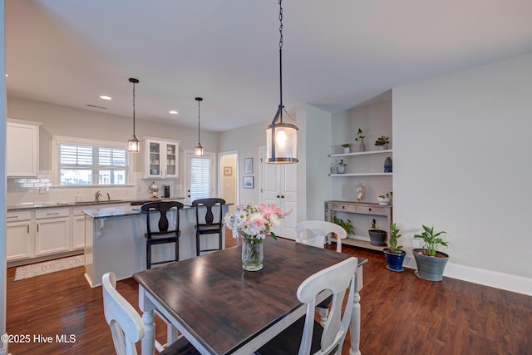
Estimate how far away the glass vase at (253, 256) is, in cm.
151.6
